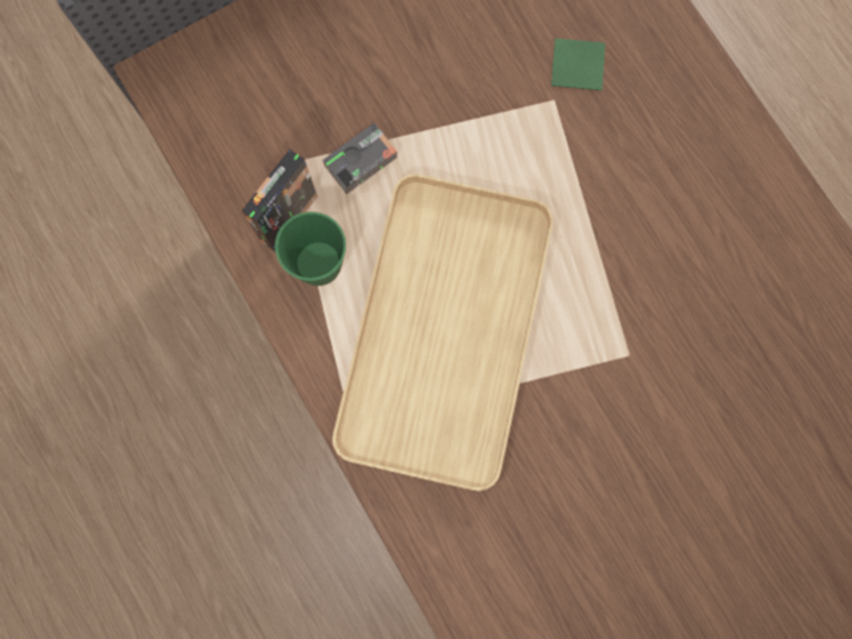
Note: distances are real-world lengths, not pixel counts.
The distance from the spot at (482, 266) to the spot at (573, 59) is 12.0 in.
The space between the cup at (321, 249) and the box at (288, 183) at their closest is 0.4 in.
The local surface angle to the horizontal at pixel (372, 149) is 0°.
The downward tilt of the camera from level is 79°.
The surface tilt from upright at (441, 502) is 90°.
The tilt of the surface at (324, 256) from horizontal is 0°.
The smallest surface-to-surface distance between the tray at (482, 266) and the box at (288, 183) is 3.7 in.
